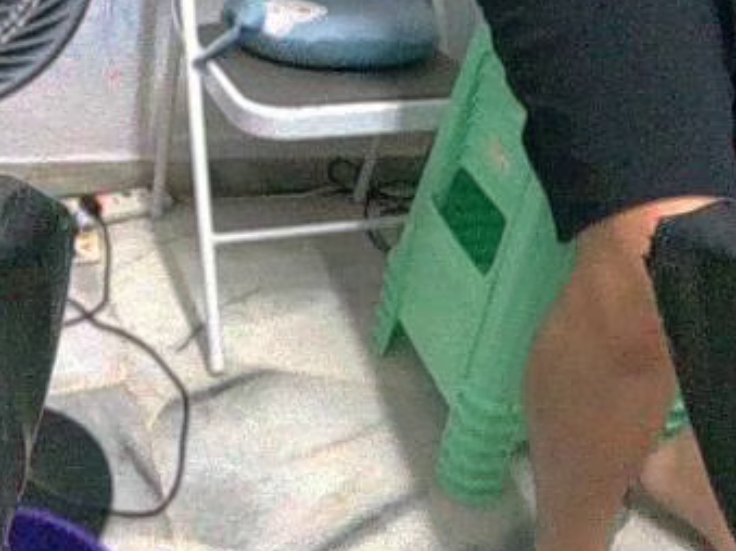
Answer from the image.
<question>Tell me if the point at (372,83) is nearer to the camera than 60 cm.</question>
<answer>No</answer>
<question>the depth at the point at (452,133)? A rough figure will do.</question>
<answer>106 cm</answer>
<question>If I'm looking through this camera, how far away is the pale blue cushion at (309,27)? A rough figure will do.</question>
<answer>111 cm</answer>
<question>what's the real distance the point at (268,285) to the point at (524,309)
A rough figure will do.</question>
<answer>51 cm</answer>
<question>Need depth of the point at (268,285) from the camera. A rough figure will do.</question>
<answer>136 cm</answer>
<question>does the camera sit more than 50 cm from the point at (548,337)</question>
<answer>Yes</answer>
